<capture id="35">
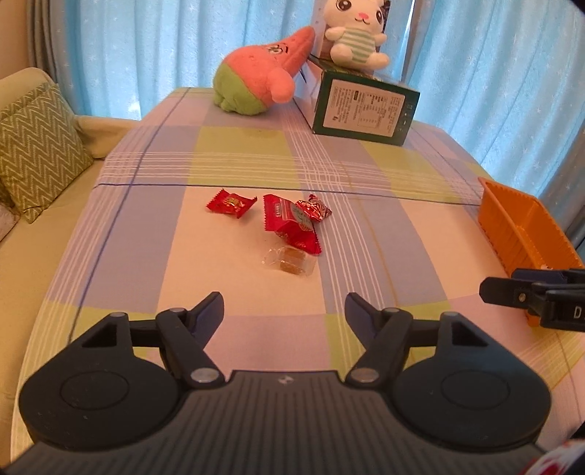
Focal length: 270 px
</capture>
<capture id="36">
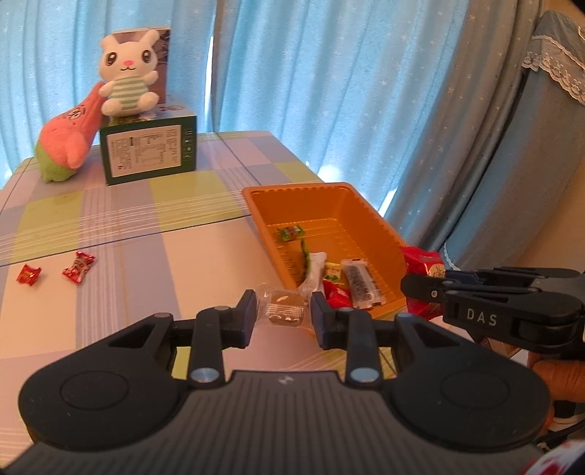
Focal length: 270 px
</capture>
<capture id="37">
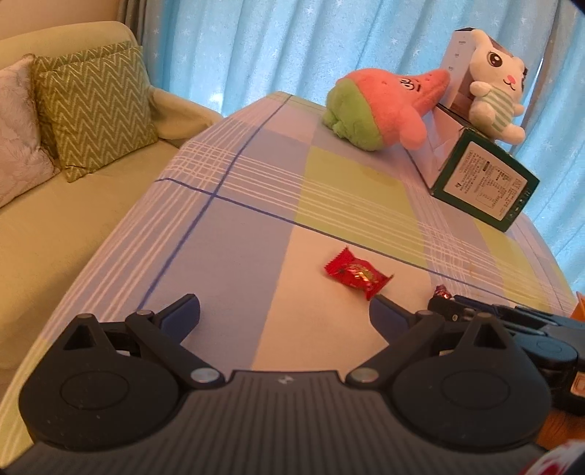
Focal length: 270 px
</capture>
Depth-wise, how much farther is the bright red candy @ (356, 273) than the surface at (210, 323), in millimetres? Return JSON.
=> {"estimate_mm": 45}
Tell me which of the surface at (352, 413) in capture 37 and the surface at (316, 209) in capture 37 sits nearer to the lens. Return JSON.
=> {"estimate": "surface at (352, 413) in capture 37"}
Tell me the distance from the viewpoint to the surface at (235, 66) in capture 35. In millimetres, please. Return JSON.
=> {"estimate_mm": 446}
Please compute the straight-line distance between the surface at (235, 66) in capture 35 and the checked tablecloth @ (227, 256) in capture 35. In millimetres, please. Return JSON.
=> {"estimate_mm": 385}
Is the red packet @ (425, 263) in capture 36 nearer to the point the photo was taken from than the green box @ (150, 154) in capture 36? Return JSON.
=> {"estimate": true}
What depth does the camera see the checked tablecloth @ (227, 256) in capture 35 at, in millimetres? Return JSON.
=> {"estimate_mm": 261}
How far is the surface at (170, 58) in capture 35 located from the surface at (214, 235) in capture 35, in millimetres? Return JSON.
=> {"estimate_mm": 822}
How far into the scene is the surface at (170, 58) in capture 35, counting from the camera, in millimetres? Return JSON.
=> {"estimate_mm": 744}
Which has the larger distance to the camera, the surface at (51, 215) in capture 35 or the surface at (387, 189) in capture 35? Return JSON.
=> {"estimate": "surface at (51, 215) in capture 35"}
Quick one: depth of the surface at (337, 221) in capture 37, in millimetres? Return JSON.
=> {"estimate_mm": 265}
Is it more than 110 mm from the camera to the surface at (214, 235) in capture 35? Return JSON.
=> {"estimate": true}
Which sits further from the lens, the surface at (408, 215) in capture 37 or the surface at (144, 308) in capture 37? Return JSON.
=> {"estimate": "surface at (408, 215) in capture 37"}
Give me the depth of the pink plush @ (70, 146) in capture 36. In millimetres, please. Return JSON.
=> {"estimate_mm": 415}
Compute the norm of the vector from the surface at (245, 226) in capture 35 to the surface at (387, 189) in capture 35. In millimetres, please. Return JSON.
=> {"estimate_mm": 228}
